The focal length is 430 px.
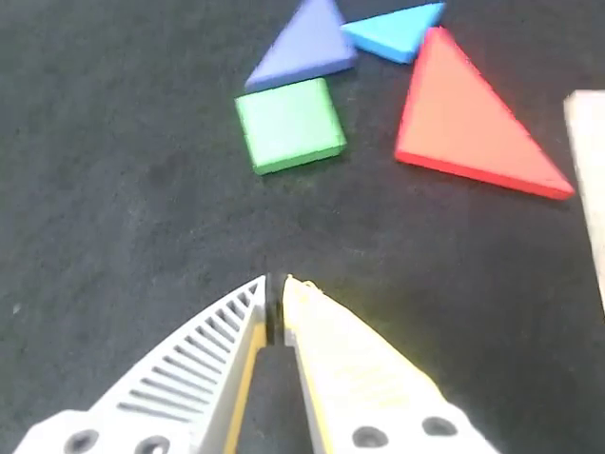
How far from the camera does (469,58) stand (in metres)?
0.211

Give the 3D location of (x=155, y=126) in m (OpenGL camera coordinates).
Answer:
(-0.074, 0.051, -0.216)

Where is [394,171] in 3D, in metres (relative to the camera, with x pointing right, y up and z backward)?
(0.041, 0.025, -0.194)

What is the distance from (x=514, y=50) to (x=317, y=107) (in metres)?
0.102

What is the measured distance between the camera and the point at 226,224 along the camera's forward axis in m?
0.192

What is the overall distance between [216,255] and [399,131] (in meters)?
0.101

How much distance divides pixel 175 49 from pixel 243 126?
65 mm

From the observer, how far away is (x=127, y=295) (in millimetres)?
185

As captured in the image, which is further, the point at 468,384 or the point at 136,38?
the point at 136,38

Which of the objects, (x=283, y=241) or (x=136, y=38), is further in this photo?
(x=136, y=38)

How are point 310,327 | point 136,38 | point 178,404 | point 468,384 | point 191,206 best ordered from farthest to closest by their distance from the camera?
point 136,38 > point 191,206 > point 468,384 > point 310,327 > point 178,404

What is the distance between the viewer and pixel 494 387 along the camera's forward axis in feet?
0.518

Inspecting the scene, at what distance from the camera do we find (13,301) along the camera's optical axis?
18.9 cm

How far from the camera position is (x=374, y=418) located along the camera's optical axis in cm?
7.6

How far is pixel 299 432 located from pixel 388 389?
0.087 m

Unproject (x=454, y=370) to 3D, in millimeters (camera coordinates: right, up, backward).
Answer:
(57, -54, -161)

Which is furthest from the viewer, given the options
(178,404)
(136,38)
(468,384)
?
(136,38)

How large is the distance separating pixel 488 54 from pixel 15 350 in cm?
25.3

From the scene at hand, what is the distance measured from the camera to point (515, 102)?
0.654ft

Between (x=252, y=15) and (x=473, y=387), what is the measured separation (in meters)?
0.211

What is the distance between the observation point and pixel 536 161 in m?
0.179

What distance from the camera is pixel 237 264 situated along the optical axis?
18.5cm

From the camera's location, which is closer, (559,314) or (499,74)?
(559,314)
